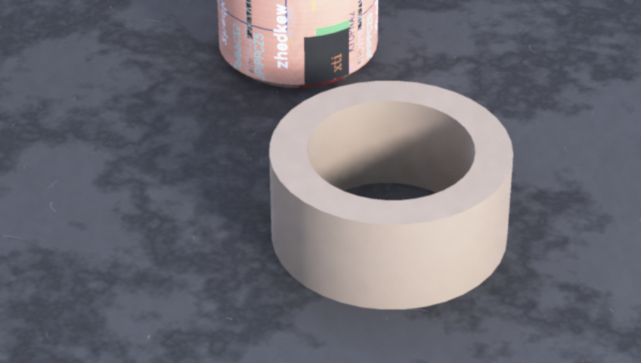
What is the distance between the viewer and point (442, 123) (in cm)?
84.4

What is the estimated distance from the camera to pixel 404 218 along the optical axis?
2.550 feet

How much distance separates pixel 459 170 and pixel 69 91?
0.220m

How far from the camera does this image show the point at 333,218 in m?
0.780

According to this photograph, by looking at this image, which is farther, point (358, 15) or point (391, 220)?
point (358, 15)

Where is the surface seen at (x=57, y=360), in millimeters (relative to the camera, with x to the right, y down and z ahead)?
(-113, 77, 778)

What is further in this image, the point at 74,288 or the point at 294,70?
the point at 294,70

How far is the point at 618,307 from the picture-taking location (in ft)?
2.635

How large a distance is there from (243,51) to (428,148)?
5.08 inches

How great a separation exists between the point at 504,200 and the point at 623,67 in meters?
0.182

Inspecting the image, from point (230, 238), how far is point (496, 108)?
168mm

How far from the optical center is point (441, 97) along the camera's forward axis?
2.786 ft

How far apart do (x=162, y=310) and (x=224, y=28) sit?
19.4 cm

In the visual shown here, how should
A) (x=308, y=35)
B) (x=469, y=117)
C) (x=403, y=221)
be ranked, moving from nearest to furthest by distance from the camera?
(x=403, y=221) < (x=469, y=117) < (x=308, y=35)

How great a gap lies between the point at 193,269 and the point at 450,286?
118 millimetres

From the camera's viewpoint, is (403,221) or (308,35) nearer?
(403,221)

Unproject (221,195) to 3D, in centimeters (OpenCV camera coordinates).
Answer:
(-4.7, 0.7, 86.9)

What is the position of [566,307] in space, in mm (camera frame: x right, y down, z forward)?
(109, 56, 803)

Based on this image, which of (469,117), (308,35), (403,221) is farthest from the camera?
(308,35)

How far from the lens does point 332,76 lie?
0.935 m

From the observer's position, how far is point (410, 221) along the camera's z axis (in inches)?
30.53

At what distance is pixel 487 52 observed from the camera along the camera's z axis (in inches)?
38.09

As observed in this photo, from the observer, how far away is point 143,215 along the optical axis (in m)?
0.857
